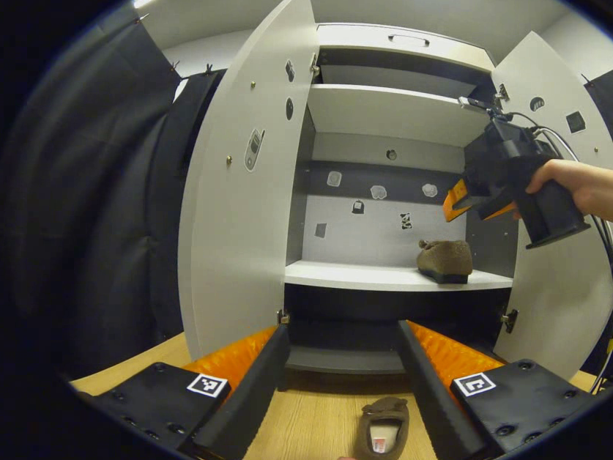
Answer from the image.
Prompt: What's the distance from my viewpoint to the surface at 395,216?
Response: 0.732 m

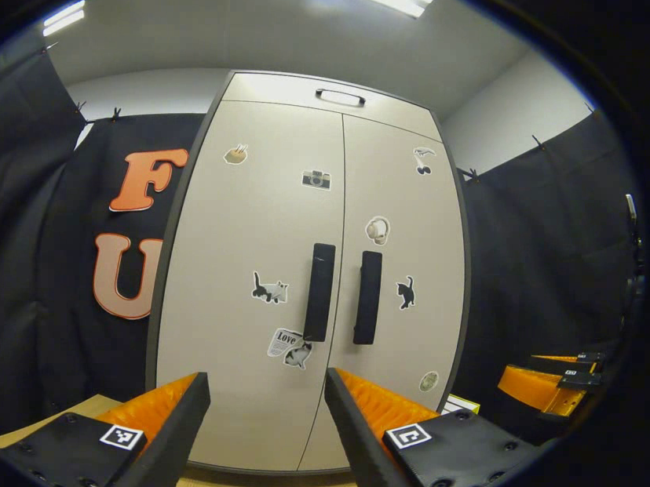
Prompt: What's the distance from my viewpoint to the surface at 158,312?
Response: 0.293 m

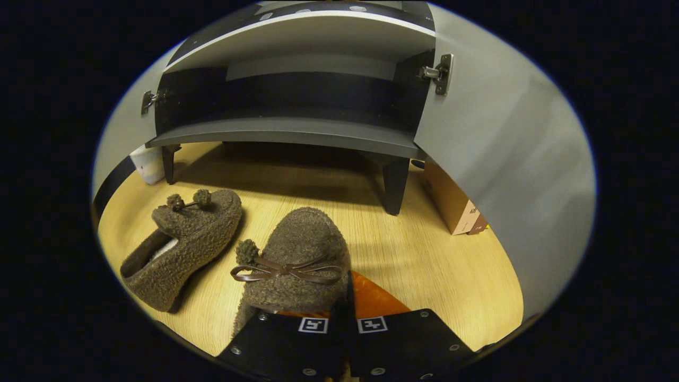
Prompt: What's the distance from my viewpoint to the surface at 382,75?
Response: 0.303 m

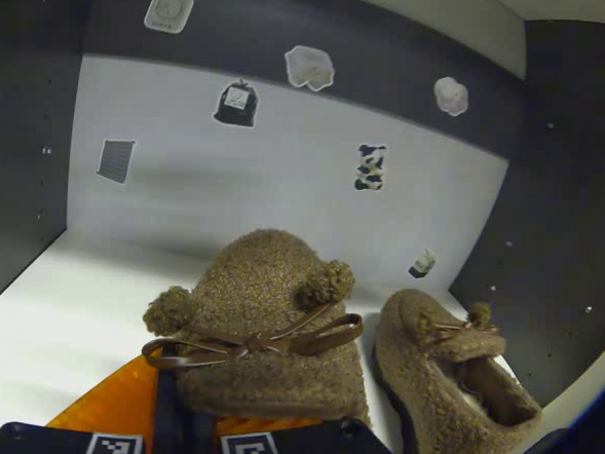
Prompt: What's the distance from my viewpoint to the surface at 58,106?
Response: 0.208 m

